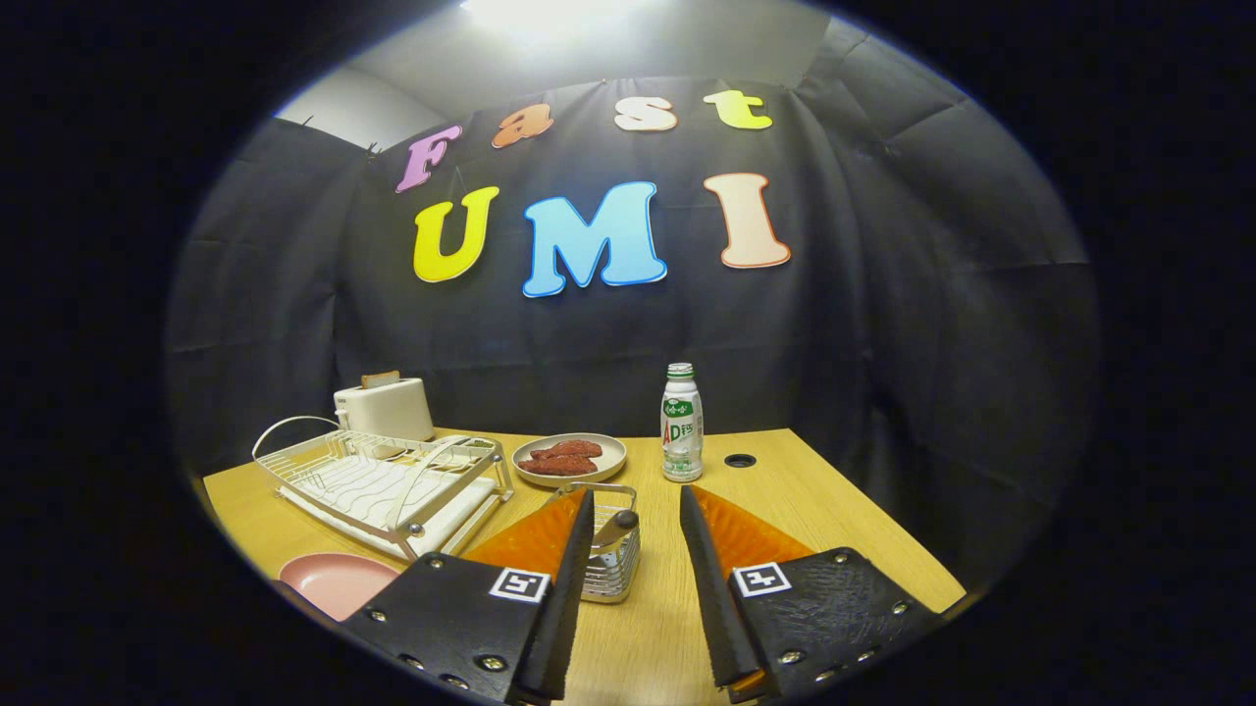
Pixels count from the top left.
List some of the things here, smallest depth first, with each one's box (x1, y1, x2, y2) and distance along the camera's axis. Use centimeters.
metal wire basket: [546, 481, 641, 603]; 18.2 cm
white bottle: [660, 363, 704, 482]; 40.9 cm
white plate: [511, 432, 626, 488]; 50.3 cm
white toaster: [334, 378, 435, 441]; 51.8 cm
blue letter M: [523, 181, 667, 298]; 64.3 cm
yellow letter U: [413, 186, 499, 282]; 69.9 cm

